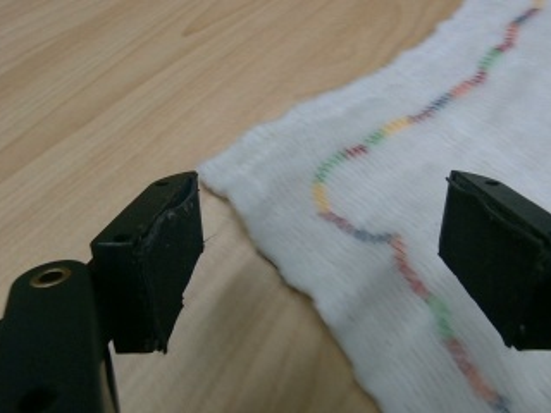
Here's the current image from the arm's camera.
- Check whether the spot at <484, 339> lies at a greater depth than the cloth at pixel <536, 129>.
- no
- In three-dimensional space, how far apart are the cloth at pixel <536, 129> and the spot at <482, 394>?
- ~0.105 meters
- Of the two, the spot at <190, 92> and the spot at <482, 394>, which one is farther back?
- the spot at <190, 92>
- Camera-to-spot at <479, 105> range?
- ~0.150 meters
